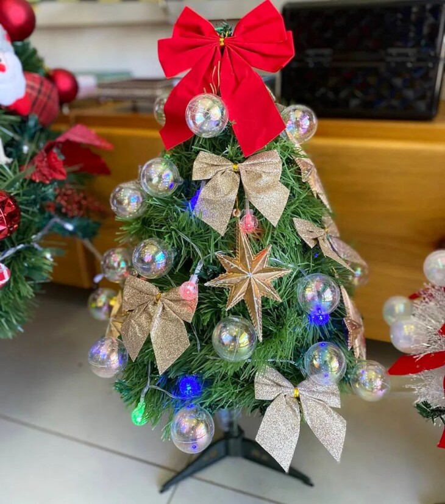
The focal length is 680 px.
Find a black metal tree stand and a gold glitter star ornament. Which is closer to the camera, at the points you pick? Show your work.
Black metal tree stand: pixel (233, 450), depth ≈ 83.2 cm
Gold glitter star ornament: pixel (248, 278), depth ≈ 63.3 cm
Comparison: 63.3 < 83.2
Closer: gold glitter star ornament
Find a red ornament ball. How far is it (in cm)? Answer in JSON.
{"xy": [64, 84], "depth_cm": 94.4}
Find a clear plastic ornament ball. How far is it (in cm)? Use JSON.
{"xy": [192, 429], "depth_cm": 65.7}
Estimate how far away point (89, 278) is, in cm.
111.8
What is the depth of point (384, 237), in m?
0.883
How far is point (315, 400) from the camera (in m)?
0.668
